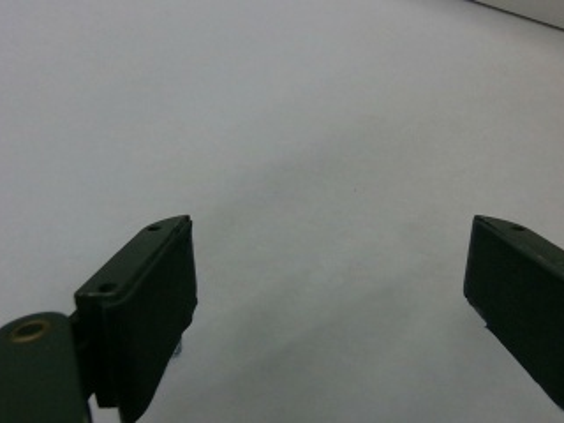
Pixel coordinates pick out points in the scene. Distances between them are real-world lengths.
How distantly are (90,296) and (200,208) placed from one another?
88 millimetres

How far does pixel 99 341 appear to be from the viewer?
0.209ft

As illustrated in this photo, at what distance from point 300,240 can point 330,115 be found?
61 mm

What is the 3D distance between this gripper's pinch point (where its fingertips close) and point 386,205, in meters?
0.038

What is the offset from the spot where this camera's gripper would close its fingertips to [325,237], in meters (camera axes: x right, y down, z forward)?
(0.000, 0.002, 0.025)

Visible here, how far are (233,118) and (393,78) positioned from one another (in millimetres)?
75

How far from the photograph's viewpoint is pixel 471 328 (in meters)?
0.116

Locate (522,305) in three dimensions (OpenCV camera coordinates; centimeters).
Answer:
(4.9, 1.9, 7.5)

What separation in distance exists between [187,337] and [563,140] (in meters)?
0.160

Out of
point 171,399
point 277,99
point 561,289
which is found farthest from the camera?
point 277,99

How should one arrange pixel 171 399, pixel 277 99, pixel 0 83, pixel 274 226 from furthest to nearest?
pixel 0 83 > pixel 277 99 > pixel 274 226 > pixel 171 399

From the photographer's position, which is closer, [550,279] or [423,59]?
[550,279]

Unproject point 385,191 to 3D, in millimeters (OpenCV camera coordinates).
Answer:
(39, -8, 144)

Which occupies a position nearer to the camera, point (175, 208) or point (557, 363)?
point (557, 363)

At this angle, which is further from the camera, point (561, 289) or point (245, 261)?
point (245, 261)

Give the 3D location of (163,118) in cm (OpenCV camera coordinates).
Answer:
(-5.4, -4.2, 17.6)

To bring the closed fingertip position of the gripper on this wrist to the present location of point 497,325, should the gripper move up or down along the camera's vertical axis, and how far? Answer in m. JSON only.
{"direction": "down", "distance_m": 0.018}

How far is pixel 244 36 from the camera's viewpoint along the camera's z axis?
200mm

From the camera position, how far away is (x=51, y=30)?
0.220 m

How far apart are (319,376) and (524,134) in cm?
12.4

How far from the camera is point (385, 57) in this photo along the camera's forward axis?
18.0 cm

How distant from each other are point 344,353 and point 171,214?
0.082 metres

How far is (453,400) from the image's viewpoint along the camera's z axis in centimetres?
10.7

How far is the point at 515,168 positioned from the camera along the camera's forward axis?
142 mm

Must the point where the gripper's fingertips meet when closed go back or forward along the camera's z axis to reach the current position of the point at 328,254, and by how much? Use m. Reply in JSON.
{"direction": "forward", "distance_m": 0.021}

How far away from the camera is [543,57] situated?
0.556 ft

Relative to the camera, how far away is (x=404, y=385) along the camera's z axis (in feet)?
0.363
